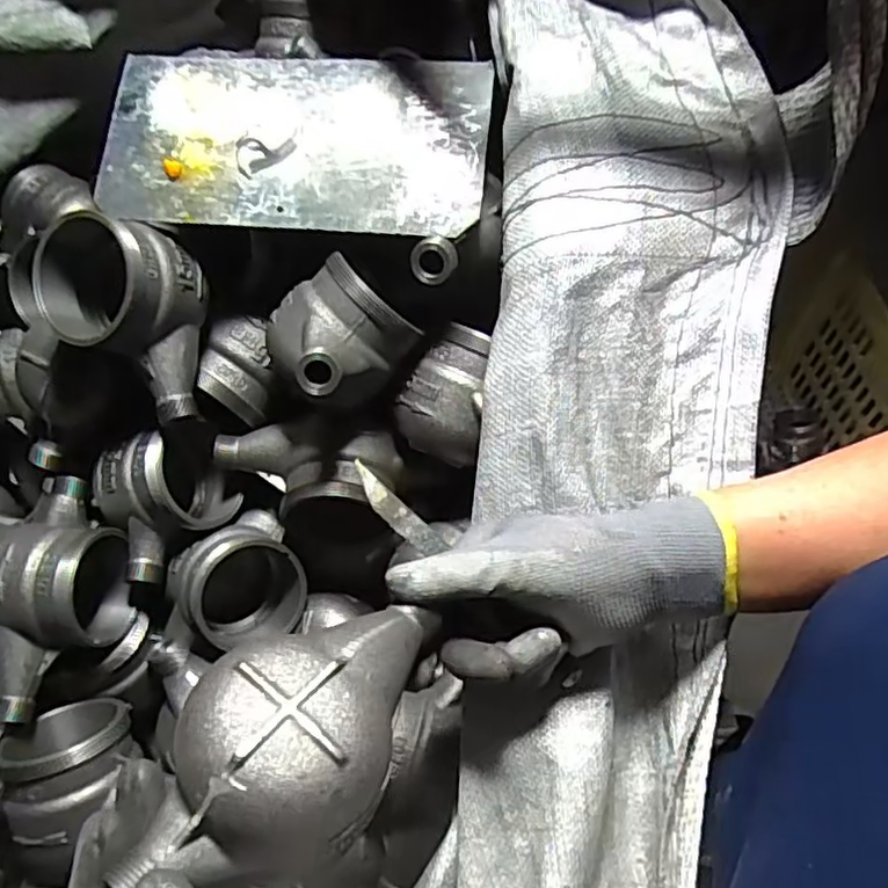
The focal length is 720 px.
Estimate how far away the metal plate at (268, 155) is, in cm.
43.5
